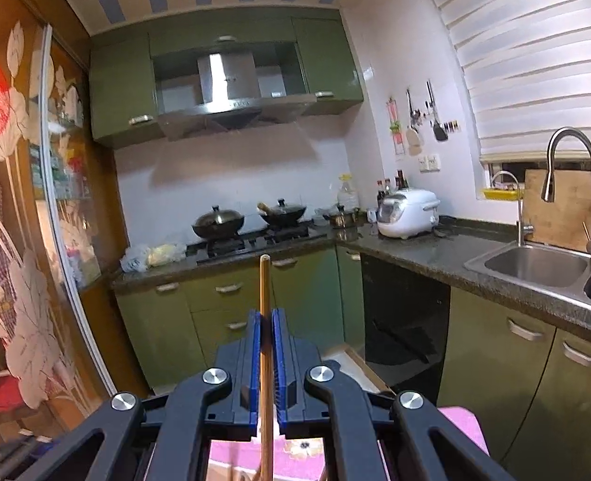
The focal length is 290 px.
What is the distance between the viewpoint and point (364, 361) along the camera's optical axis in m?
1.545

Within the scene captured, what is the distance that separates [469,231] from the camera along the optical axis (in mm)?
1256

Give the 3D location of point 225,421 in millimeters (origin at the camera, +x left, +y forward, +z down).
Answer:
(17, 63, 47)

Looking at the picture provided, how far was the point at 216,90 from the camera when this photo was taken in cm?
157.5

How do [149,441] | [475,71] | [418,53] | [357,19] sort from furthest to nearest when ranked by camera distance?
[357,19], [418,53], [475,71], [149,441]

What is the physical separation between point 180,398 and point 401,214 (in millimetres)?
1326

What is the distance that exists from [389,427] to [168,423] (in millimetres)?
60

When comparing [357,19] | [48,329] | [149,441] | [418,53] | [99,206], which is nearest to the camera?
[149,441]

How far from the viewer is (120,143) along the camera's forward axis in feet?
5.224

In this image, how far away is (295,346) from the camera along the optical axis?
0.316 feet

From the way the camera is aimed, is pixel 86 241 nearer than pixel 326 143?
Yes

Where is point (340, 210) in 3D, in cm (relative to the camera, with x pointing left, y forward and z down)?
(-30.3, 190.7, -19.6)

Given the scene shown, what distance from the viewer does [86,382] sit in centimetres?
81.2

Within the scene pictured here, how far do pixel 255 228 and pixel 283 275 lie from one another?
1.913 ft

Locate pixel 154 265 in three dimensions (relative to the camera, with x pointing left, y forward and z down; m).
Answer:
(0.819, 1.548, 0.146)

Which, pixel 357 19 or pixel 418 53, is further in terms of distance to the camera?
pixel 357 19

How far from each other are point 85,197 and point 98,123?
0.463 m

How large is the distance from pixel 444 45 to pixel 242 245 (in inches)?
63.52

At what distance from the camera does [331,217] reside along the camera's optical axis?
1880mm

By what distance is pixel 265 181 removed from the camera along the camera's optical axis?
2.045m

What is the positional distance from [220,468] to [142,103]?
1.753 metres

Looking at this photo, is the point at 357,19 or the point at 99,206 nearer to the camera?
the point at 99,206

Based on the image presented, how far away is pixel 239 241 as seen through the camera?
1.710 m
